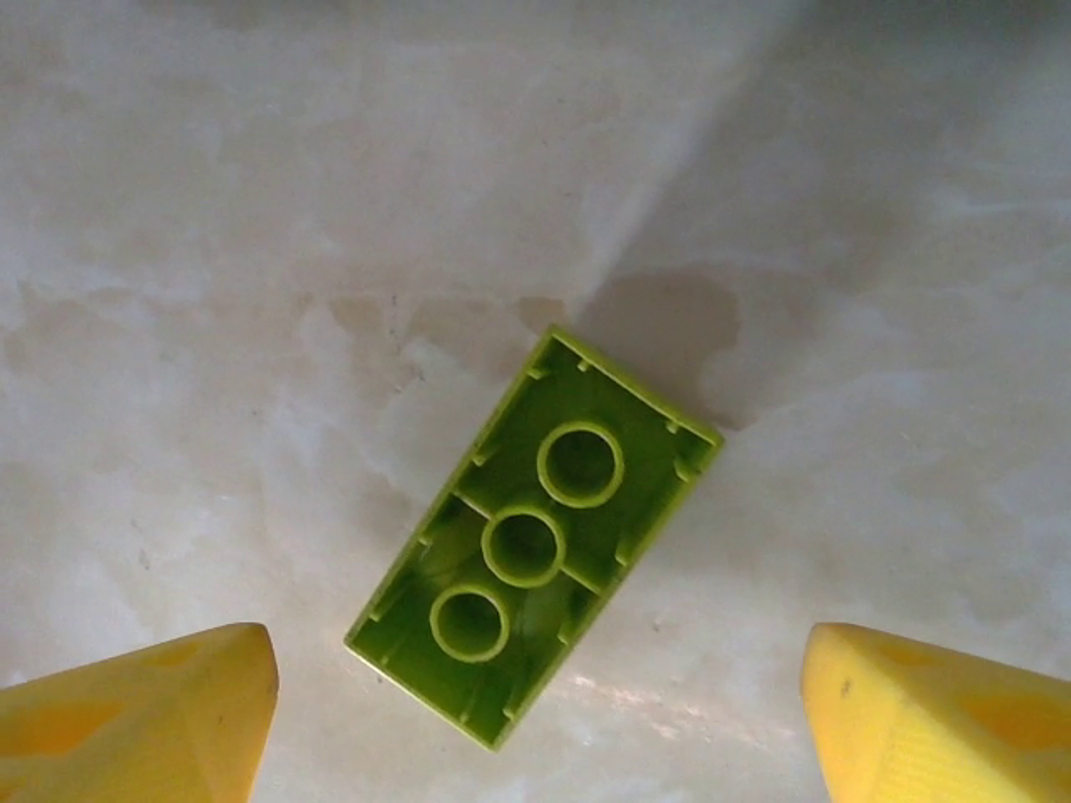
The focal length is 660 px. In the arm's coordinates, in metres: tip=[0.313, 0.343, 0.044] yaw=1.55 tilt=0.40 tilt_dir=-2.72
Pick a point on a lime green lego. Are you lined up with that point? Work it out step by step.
Lime green lego: pixel (566, 485)
Spot straight below the gripper: (554, 617)
Offset right in the image ≈ 0.003 m
Offset up in the image ≈ 0.023 m
Image right, in the arm's axes = (cos(yaw), sin(yaw)) = (cos(1.55), sin(1.55)) = (0.021, 1.000)
Image up, in the arm's axes = (-sin(yaw), cos(yaw)) = (-1.000, 0.021)
Move = offset right × image right + offset up × image up = 0.003 × (0.021, 1.000) + 0.023 × (-1.000, 0.021) = (-0.023, 0.003) m
Goal = tip + move = (0.313, 0.343) + (-0.023, 0.003) = (0.290, 0.346) m
Distance to move = √((-0.023)² + 0.003²) = 0.023 m
Lined up (within 0.02 m)? 0.023 ≥ 0.02, so no
